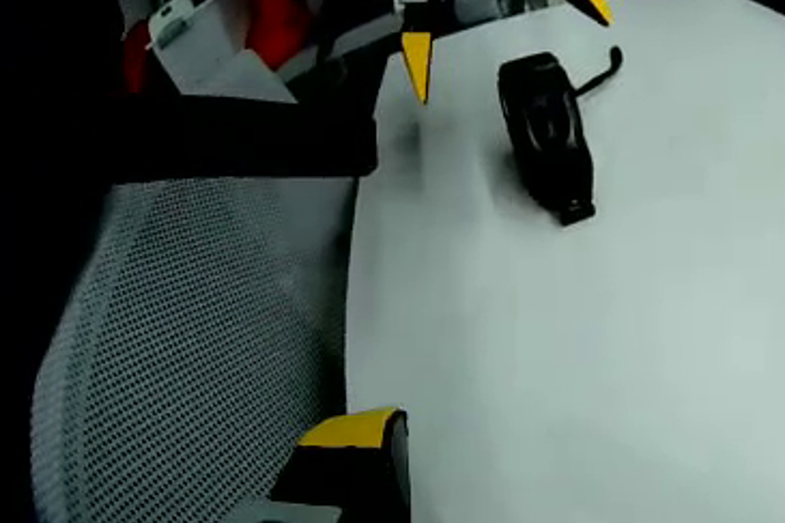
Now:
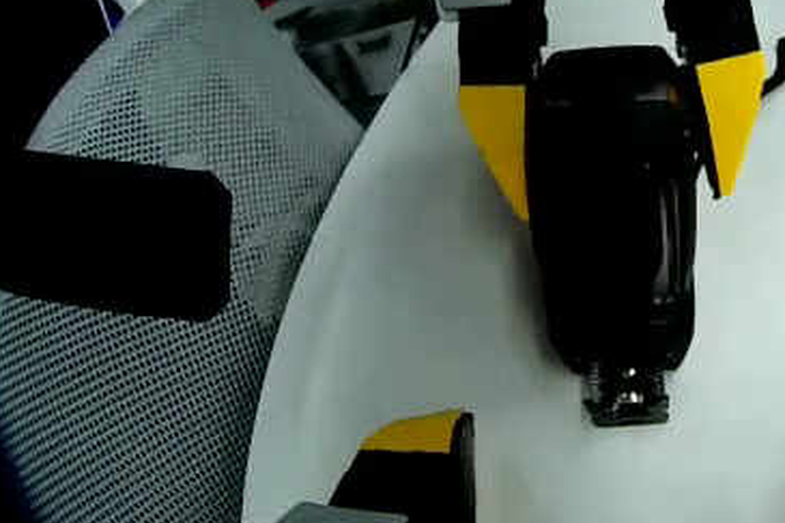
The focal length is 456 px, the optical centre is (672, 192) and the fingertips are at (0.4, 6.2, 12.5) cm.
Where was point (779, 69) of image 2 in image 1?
[612, 66]
